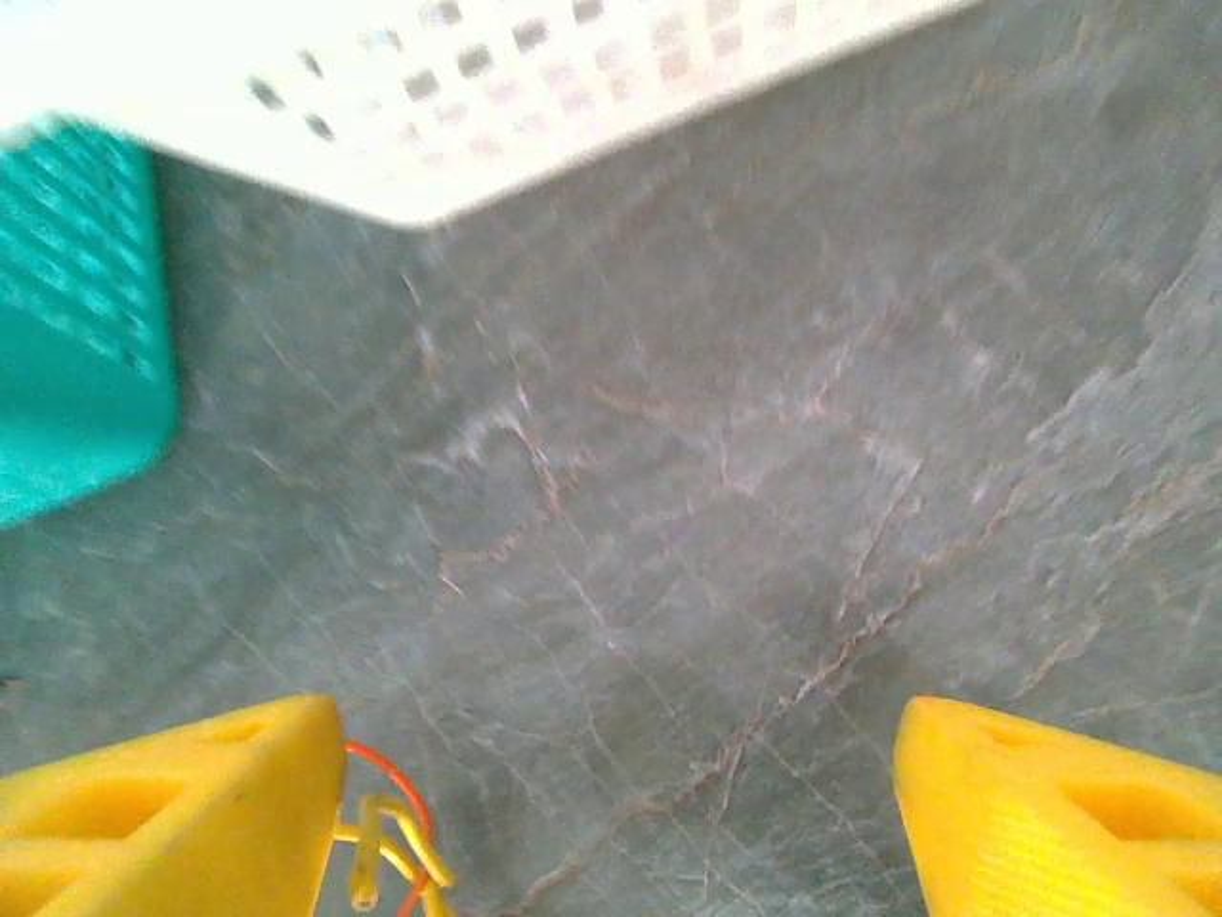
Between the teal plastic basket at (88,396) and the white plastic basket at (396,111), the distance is 0.101m.
